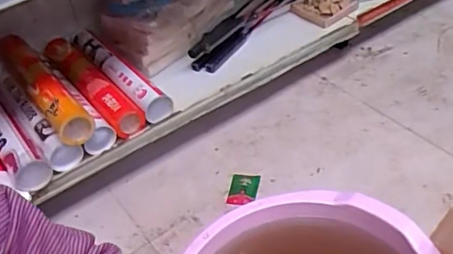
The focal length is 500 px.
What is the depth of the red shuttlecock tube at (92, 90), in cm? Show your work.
Edge pixels: (54, 38), (137, 132)
Actual span ≈ 27.5 cm
Span in the image = sqrt((137 - 54)^2 + (132 - 38)^2) = 125 px
Depth = focal length * actual span / span in the image = 500 * 27.5 / 125 = 110.0 cm
